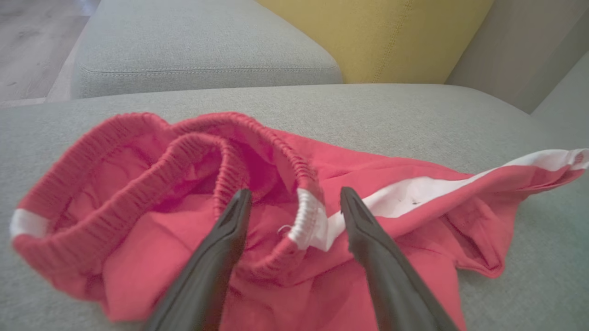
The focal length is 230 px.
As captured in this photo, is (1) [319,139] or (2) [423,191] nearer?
(2) [423,191]

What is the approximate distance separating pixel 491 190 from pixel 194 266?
190 mm

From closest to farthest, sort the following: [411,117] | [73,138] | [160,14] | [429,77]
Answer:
[73,138]
[411,117]
[160,14]
[429,77]

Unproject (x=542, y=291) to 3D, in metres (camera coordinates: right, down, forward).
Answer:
(0.174, 0.082, 0.146)

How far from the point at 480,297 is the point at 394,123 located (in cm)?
19.2

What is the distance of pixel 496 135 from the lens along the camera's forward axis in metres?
0.306

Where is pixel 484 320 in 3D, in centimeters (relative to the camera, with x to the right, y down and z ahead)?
(11.1, 8.5, 12.5)

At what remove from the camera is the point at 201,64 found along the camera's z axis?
404 mm

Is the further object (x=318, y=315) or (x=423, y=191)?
(x=423, y=191)

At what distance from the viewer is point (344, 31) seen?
1.885ft

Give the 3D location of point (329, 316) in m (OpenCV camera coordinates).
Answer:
(0.017, 0.070, 0.110)

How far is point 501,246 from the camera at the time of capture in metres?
0.132

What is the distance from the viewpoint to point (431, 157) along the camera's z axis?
0.739 feet

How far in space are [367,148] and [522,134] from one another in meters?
0.321

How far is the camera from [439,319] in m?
0.053

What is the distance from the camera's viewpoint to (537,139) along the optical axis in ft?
1.108

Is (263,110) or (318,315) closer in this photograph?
(318,315)

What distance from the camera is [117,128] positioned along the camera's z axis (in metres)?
0.119

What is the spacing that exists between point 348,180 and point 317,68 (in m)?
0.444

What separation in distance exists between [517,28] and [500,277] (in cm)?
67.7

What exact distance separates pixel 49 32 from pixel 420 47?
1.907 metres

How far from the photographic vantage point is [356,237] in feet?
0.262

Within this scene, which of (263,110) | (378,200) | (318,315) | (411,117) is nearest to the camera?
(318,315)
